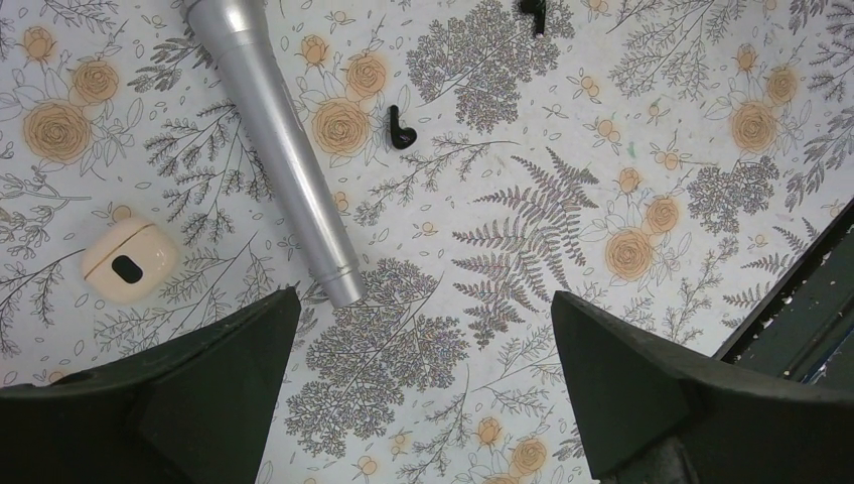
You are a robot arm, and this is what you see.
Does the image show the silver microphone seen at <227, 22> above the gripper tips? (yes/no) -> yes
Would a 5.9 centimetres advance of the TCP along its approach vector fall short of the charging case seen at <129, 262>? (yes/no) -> yes
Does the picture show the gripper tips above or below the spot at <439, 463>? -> above
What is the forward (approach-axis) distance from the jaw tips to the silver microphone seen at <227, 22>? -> 18.3 centimetres
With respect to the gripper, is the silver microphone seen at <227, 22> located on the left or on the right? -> left
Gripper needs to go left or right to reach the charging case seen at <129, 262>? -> left
